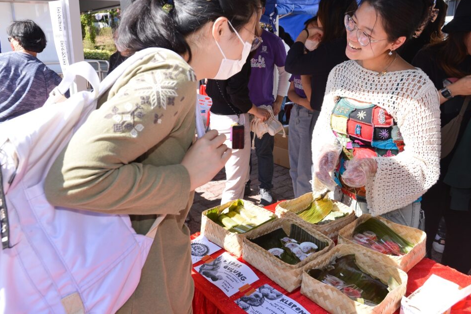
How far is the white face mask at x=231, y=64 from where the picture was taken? Estimated at 102.6 centimetres.
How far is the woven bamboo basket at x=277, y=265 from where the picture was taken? Estimated at 115.6 centimetres.
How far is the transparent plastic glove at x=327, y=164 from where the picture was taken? Estimated at 136.6 centimetres.
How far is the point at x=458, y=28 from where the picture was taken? Estimated at 154.2 centimetres.
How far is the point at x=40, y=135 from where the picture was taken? Estimated at 78.7 centimetres.
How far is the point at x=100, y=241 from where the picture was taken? Estimated at 82.2 centimetres.
